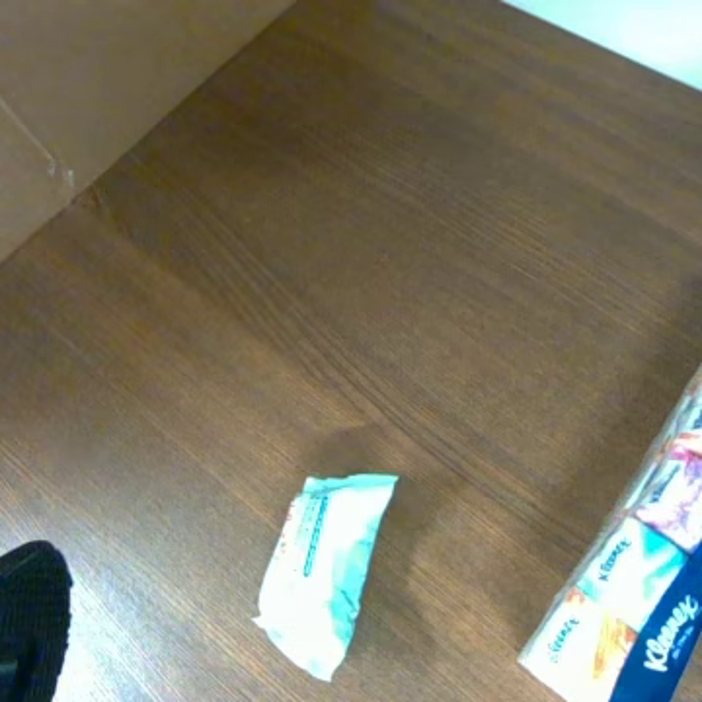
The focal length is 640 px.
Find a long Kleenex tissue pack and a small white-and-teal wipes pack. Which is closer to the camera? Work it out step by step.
Long Kleenex tissue pack: at (609, 646), depth ≈ 34.7 cm
Small white-and-teal wipes pack: at (318, 564), depth ≈ 38.8 cm
Compare the depths: 34.7 < 38.8
Closer: long Kleenex tissue pack
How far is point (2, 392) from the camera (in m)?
0.503
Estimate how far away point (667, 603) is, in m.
0.350
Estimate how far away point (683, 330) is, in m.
0.481
